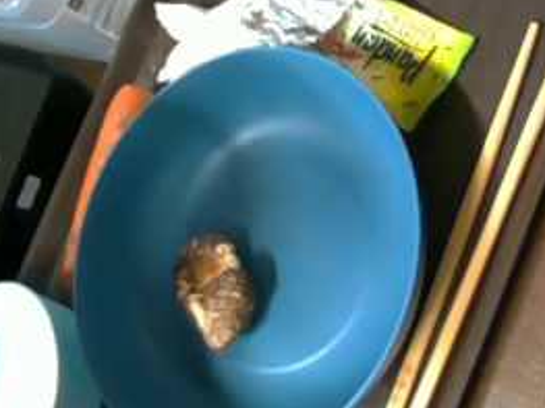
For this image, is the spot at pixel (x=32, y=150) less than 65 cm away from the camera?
Yes
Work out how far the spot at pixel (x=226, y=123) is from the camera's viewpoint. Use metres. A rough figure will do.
~0.38 m
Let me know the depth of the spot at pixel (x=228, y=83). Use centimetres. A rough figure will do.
~36 cm
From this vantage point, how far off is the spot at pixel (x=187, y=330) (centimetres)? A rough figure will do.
~38 cm
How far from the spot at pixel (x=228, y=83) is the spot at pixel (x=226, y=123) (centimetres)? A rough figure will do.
~3 cm
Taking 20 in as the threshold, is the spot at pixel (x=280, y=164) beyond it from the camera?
No
